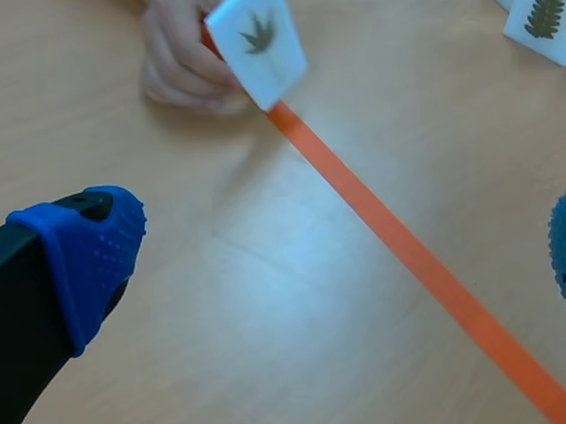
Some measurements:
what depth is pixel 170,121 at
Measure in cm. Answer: 40.7 centimetres
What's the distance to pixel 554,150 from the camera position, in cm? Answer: 39.2 centimetres
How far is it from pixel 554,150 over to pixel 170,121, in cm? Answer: 28.8 centimetres
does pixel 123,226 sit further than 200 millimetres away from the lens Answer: No
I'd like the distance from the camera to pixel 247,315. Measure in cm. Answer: 32.0 centimetres
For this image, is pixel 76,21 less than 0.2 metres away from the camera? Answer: No
